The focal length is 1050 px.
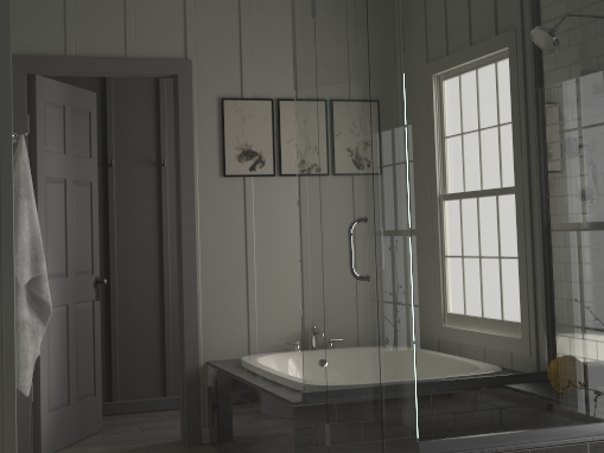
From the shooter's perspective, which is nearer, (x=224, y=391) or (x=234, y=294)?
(x=224, y=391)

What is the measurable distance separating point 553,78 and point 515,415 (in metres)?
1.13

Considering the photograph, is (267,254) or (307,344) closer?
(307,344)

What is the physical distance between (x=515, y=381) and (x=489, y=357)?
0.12 meters

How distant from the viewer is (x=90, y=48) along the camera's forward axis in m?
5.90

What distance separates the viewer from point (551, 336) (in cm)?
348

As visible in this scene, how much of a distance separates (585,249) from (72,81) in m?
4.54

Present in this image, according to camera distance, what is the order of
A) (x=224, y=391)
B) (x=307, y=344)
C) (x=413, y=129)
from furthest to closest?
(x=224, y=391)
(x=307, y=344)
(x=413, y=129)

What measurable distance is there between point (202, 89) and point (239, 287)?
1.17m

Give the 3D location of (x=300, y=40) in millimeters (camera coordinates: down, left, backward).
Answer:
(-782, 4, -4384)

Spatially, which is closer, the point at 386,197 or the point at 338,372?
the point at 386,197

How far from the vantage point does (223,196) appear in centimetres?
611

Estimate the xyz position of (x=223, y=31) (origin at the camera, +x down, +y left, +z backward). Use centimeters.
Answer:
(-115, 46, -613)

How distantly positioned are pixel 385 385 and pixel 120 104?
4198 mm

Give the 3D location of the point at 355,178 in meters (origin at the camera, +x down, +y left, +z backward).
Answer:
(-0.18, -0.19, -3.80)

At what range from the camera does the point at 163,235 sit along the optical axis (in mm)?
7305

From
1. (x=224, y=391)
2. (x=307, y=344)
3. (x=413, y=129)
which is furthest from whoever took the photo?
(x=224, y=391)

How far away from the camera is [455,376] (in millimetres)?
3376

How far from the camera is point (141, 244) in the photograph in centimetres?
728

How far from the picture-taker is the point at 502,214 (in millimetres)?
3439

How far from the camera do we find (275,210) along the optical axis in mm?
6204

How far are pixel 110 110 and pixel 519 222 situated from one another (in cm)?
434

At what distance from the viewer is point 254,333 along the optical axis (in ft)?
20.2
